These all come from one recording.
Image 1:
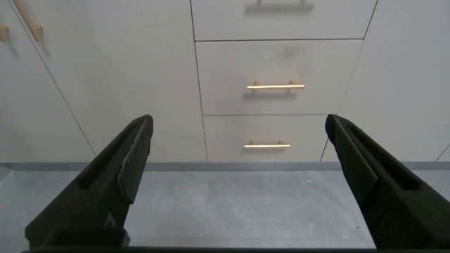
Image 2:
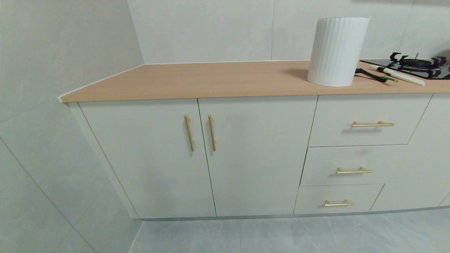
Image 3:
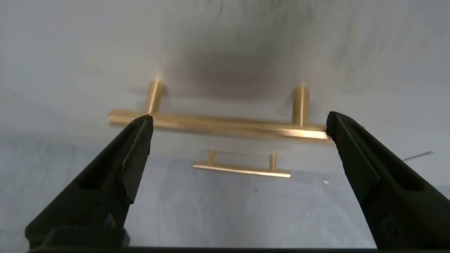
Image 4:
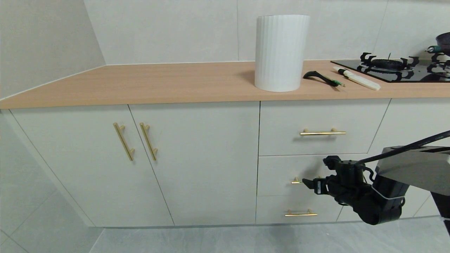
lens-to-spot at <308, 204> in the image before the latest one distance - 0.511 m
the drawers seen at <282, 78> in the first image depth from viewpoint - 0.601 m
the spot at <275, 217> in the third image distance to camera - 0.510 m
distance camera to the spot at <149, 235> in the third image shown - 0.531 m
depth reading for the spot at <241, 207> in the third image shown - 0.527 m
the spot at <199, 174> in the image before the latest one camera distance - 0.565 m
